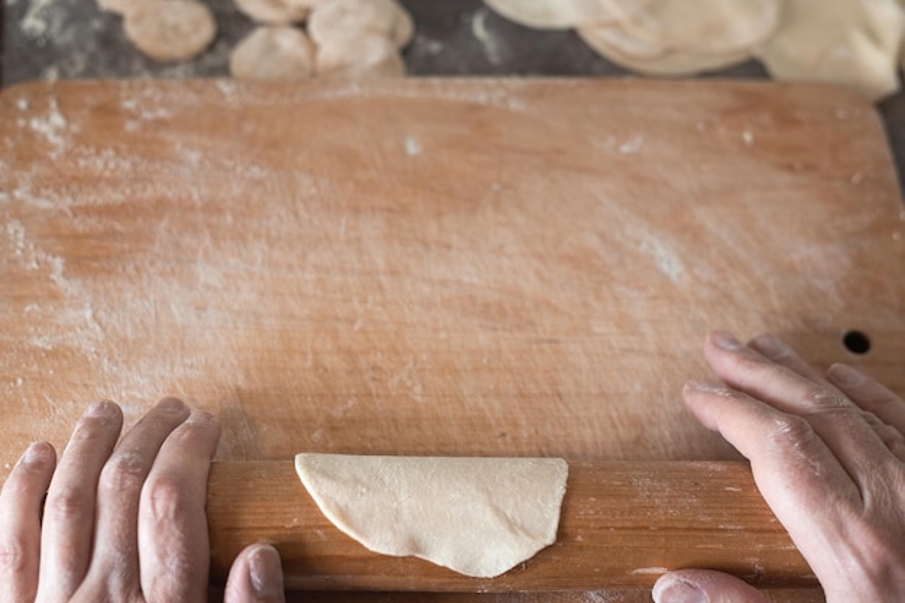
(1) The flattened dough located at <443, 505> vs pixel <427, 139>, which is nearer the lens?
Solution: flattened dough located at <443, 505>
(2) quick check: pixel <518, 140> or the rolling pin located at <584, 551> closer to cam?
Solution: rolling pin located at <584, 551>
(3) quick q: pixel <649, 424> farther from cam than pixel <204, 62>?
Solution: no
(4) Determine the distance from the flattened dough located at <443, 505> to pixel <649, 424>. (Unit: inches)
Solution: 4
